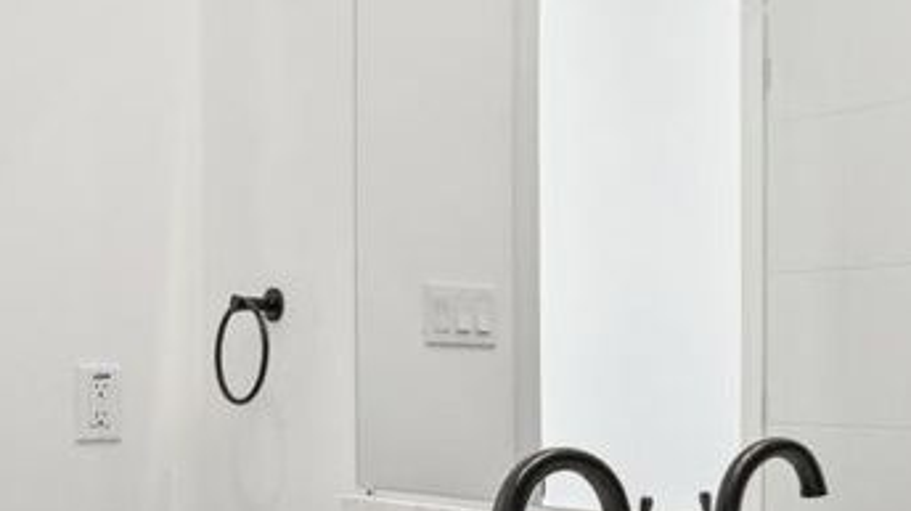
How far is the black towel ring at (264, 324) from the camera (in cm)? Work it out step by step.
Edges: (269, 286), (239, 407)
Actual span ≈ 18.5 cm
Span in pixels = √((269 - 239)² + (407 - 286)²) = 125 px
Focal length ≈ 1410 px
Depth = focal length · actual span / span in pixels = 1410 · 18.5 / 125 = 208.7 cm
